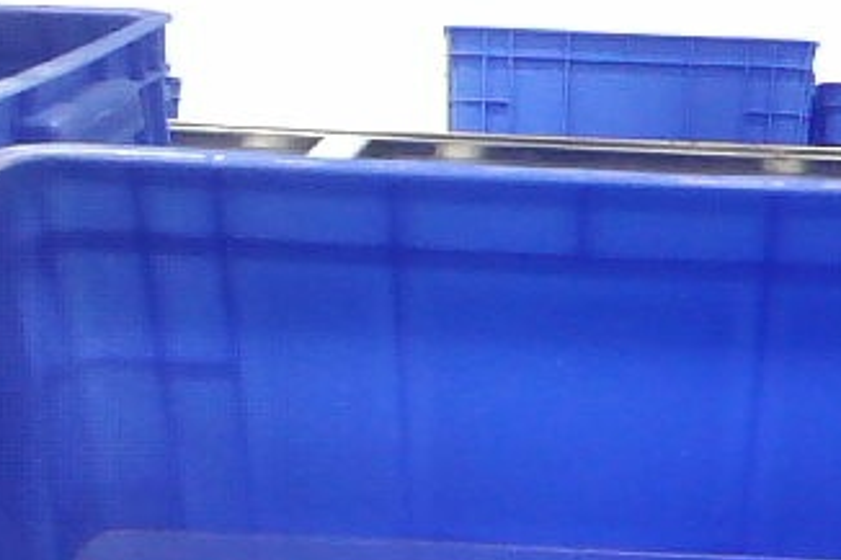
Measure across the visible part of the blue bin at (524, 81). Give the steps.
Actual span ≈ 42.2 cm
Opposite edges: (450, 79), (811, 92)
Span in the image = √((811 − 450)² + (92 − 79)²) = 361 px
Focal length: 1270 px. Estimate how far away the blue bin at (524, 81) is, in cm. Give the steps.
Depth = focal length × actual span / span in the image = 1270 × 42.2 / 361 = 148.5 cm
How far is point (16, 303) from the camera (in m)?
0.460
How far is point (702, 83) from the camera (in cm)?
148.2
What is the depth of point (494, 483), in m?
0.514
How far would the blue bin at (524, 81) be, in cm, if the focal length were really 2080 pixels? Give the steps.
Depth = focal length × actual span / span in the image = 2080 × 42.2 / 361 = 243.1 cm
